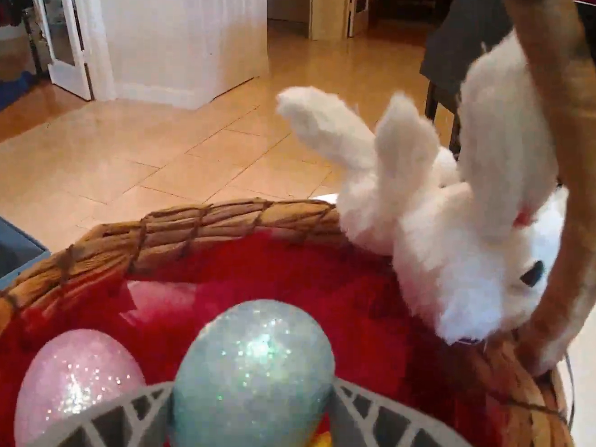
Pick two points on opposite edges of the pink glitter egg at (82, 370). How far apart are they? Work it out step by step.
True span ≈ 3.4 cm
Edge pixels: (16, 405), (125, 349)
Apparent span = √((125 - 16)² + (405 - 349)²) = 123 px
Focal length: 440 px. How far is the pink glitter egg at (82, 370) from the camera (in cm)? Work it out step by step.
Distance from the camera = focal length · true span / apparent span = 440 · 3.4 / 123 = 12.2 cm
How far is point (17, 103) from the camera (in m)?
3.28
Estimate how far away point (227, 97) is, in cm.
316.2
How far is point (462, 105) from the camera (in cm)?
11.0
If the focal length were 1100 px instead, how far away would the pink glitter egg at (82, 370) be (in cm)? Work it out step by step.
Distance from the camera = focal length · true span / apparent span = 1100 · 3.4 / 123 = 30.4 cm
